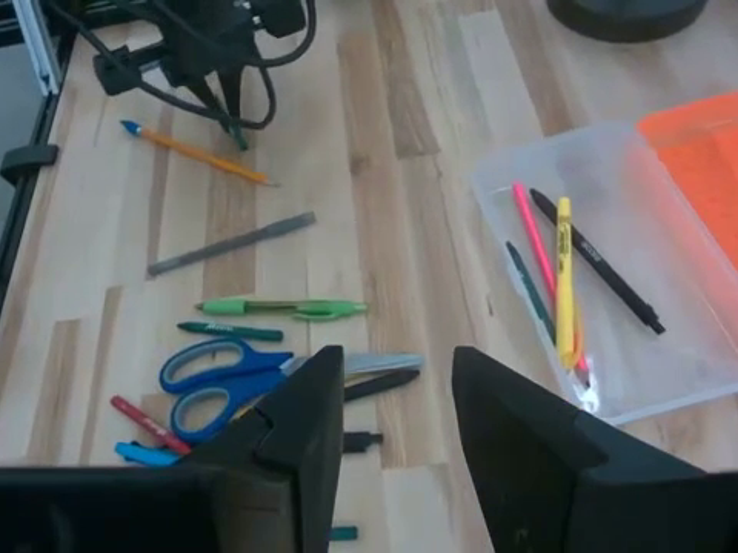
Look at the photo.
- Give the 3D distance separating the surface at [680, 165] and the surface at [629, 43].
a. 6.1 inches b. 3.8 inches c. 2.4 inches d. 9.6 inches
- a
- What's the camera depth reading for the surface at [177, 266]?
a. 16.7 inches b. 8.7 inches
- a
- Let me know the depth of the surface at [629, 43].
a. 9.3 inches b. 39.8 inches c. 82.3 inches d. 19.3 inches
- d
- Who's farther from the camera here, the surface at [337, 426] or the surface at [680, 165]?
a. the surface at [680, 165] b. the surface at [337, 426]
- a
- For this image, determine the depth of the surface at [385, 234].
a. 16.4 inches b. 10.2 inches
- a
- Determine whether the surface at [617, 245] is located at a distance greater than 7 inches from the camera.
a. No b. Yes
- b
